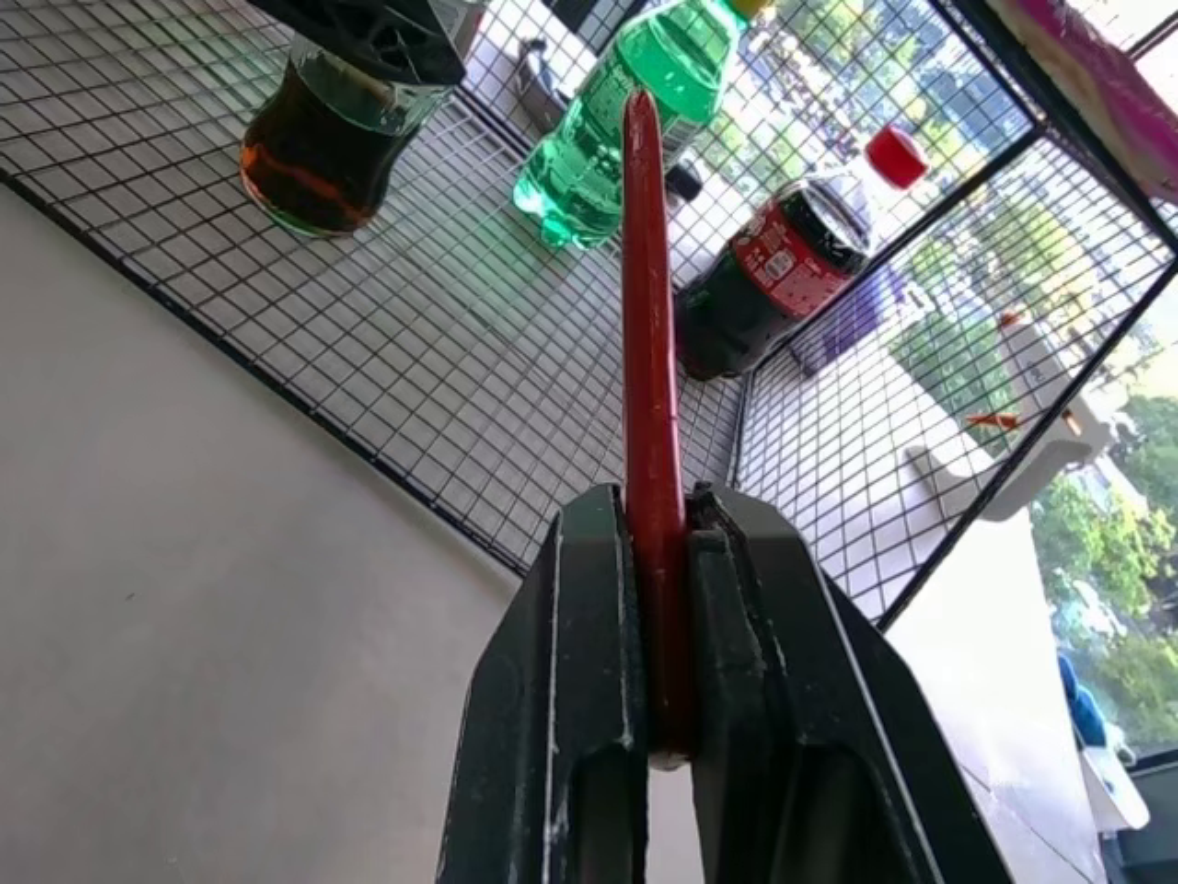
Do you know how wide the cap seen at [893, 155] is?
Approx. 0.028 m

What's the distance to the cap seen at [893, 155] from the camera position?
Approx. 0.333 m

